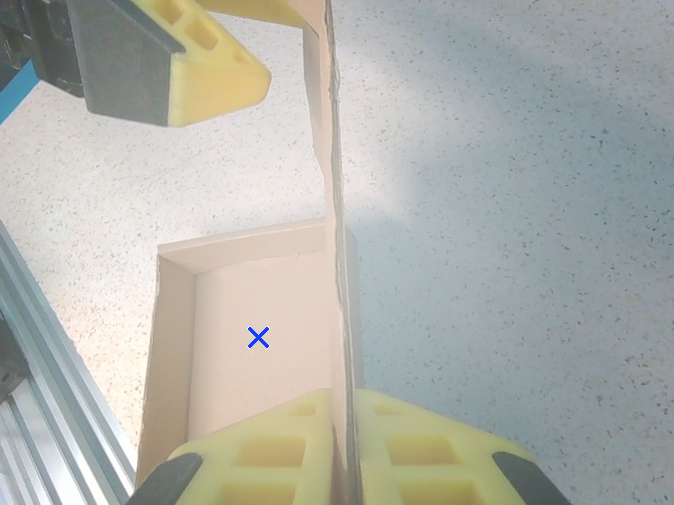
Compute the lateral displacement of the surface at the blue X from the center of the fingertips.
2.7 in to the left
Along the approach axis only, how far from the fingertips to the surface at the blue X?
8.3 in
